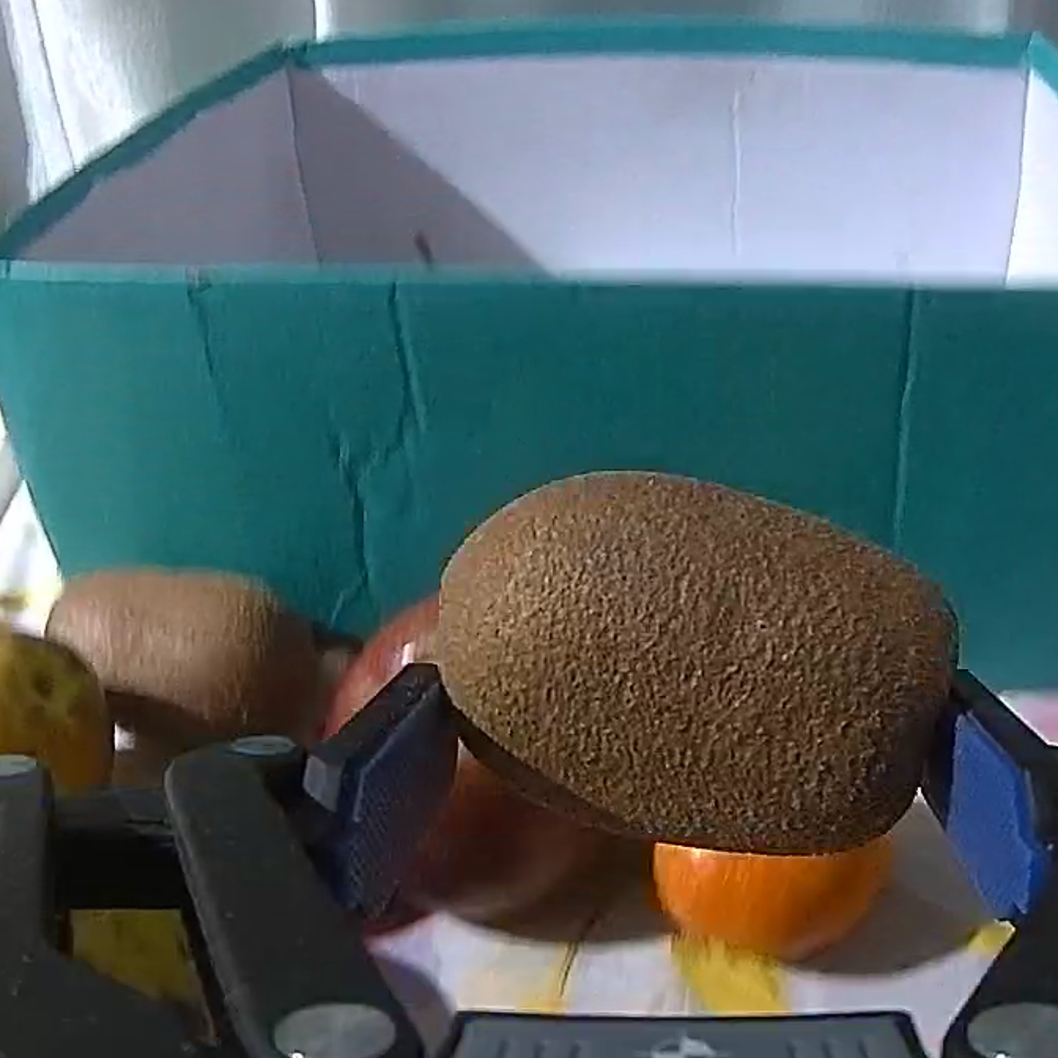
- In this photo, which way must the red apple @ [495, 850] travel vertically to reach the teal box @ [372, 290]: up or down?
= up
- Would a person carrying the teal box @ [372, 290] over to the brown kiwi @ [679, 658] have to move it toward the right or the left side of the photo?
= right
- From where the camera sits, is the teal box @ [372, 290] closer or farther than the brown kiwi?
= farther
- Consider the brown kiwi. Is the red apple to its right or its left in the image?
= left
- Toward the brown kiwi: does the red apple go closer to the camera or farther from the camera?
= closer
- Is the brown kiwi too wide for fingers limited to a 0.076 meters opening? Return a boolean.
= false
